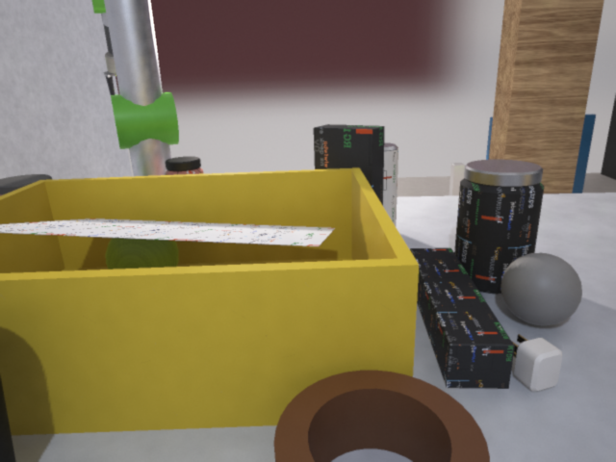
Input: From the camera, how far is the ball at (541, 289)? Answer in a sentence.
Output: The range from the camera to the ball at (541, 289) is 0.389 meters.
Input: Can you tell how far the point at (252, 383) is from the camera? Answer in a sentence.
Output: The estimated depth of the point at (252, 383) from the camera is 0.301 meters.
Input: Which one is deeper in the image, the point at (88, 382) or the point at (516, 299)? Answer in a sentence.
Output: Looking at the point at (516, 299) and the point at (88, 382), the one further back is the point at (516, 299).
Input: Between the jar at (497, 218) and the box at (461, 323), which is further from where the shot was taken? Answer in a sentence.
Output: Checking the box at (461, 323) against the jar at (497, 218), the farther from the camera turns out to be the jar.
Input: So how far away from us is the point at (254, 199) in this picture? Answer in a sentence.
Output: Relative to the camera, the point at (254, 199) sits at a depth of 0.557 meters.
